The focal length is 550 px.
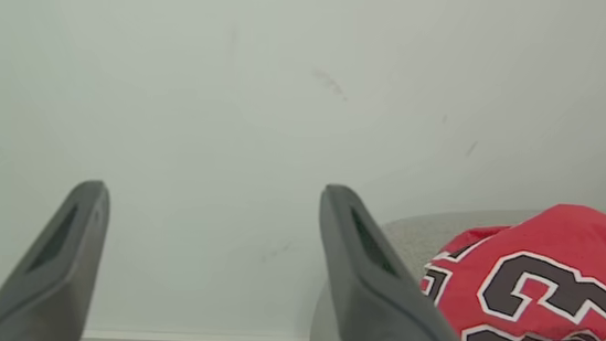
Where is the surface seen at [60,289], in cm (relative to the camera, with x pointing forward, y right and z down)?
(7.6, -3.7, 1.8)

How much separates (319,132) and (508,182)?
227 mm

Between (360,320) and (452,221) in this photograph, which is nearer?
(360,320)

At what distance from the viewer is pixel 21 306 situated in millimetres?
72

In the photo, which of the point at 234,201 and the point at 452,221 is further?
the point at 234,201

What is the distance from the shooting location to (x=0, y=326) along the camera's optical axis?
68 millimetres

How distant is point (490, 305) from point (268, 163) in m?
0.400

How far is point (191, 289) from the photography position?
0.724 meters

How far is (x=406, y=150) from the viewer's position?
647 millimetres

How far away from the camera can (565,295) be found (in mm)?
271

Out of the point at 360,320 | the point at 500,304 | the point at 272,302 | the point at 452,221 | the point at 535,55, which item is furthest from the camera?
the point at 272,302

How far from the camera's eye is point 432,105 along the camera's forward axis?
625mm

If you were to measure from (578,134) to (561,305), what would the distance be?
1.406 feet

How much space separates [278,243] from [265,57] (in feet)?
0.789

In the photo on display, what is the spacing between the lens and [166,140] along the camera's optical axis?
0.637 meters

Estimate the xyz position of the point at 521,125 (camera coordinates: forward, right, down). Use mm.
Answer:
(637, 237, -51)

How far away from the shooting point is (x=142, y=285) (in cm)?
72.1

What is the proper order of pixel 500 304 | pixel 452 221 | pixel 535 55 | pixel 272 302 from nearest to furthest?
pixel 500 304, pixel 452 221, pixel 535 55, pixel 272 302

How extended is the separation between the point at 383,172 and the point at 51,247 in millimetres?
589

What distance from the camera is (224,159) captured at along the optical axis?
0.648 metres

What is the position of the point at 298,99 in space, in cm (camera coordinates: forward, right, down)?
(62.0, -0.9, -8.1)

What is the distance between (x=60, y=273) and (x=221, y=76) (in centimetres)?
54.7

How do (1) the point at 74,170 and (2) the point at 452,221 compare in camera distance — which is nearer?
(2) the point at 452,221
